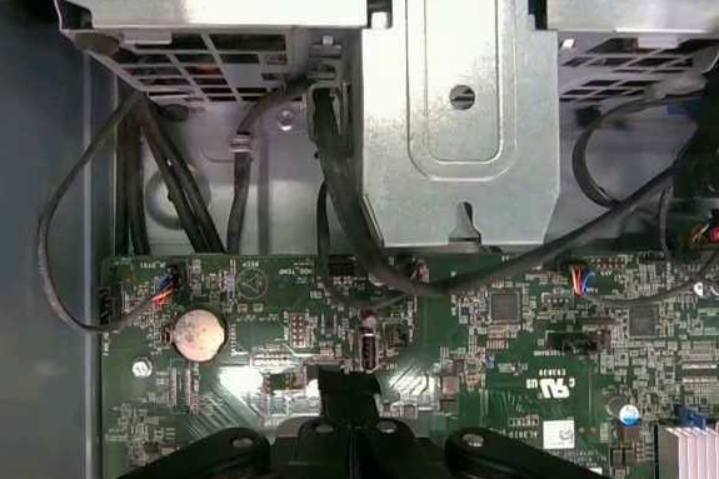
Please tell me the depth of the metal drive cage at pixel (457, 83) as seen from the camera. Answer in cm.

12 cm.

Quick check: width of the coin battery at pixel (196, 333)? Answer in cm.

2 cm.

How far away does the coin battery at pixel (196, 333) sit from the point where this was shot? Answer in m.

0.19 m.

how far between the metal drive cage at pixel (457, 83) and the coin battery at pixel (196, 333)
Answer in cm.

13 cm.

